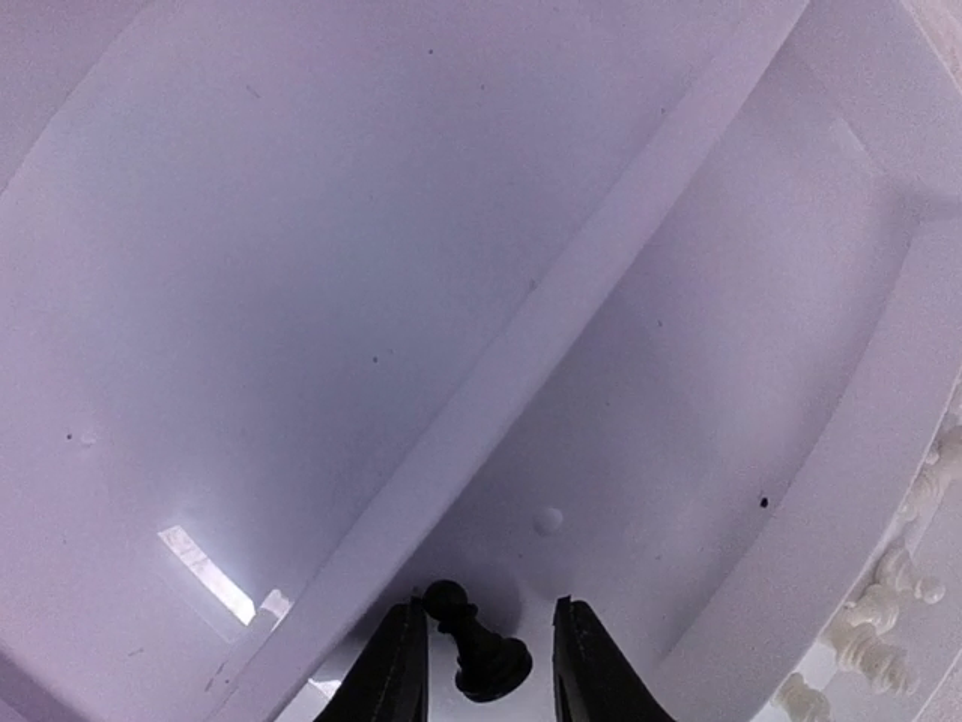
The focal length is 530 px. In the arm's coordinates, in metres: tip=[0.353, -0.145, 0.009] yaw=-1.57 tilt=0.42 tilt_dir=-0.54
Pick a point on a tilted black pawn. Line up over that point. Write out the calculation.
Tilted black pawn: pixel (487, 658)
Where the gripper would land: (489, 624)
Error right in the image ≈ -0.002 m
Error up in the image ≈ -0.005 m
Image right, in the arm's axes = (cos(yaw), sin(yaw)) = (cos(-1.57), sin(-1.57)) = (0.001, -1.000)
Image up, in the arm's axes = (-sin(yaw), cos(yaw)) = (1.000, 0.001)
Move = error right × image right + error up × image up = -0.002 × (0.001, -1.000) + (-0.005) × (1.000, 0.001) = (-0.005, 0.002) m
Goal = tip + move = (0.353, -0.145) + (-0.005, 0.002) = (0.348, -0.143) m
Distance to move = √((-0.005)² + 0.002²) = 0.005 m
Lined up to begin with (within 0.02 m)? 0.005 < 0.02, so yes
